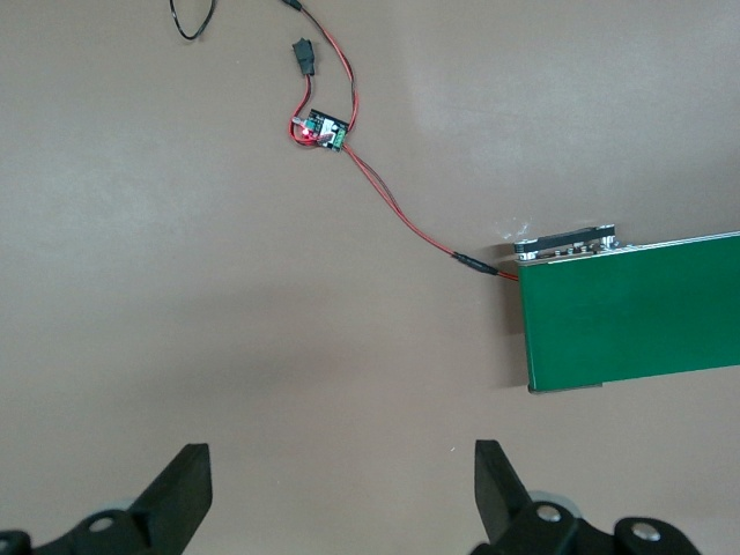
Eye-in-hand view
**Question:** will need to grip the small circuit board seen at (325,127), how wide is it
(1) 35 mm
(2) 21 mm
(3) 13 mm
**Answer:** 1

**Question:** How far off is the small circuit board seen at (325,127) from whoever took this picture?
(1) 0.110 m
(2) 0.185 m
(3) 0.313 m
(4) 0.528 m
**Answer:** 4

